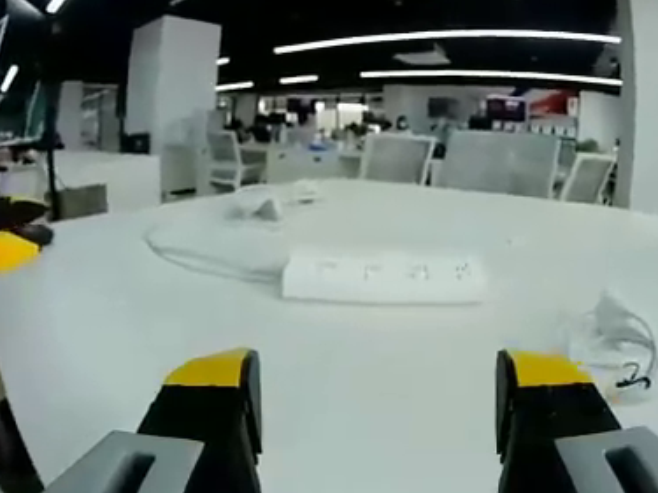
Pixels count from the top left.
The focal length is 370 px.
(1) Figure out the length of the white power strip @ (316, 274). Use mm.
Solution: close to 197 mm
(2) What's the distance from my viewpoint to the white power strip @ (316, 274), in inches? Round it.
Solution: 14 in, roughly.
